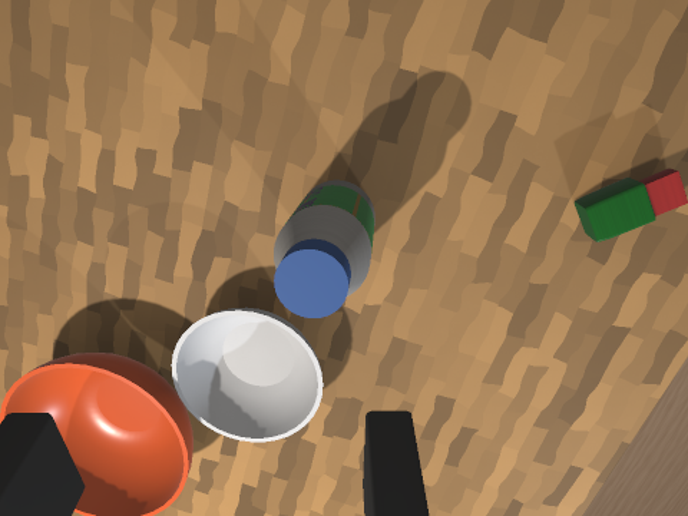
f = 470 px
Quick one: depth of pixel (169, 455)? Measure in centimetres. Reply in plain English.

Somewhere near 33.9 cm.

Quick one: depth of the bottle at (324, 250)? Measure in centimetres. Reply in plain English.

Somewhere near 18.5 cm.

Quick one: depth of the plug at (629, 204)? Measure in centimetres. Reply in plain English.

Somewhere near 24.5 cm.

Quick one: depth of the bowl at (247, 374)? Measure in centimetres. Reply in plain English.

Somewhere near 32.1 cm.

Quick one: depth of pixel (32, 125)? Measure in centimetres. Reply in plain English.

Somewhere near 27.8 cm.

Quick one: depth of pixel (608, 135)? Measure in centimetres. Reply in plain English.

Somewhere near 25.2 cm.

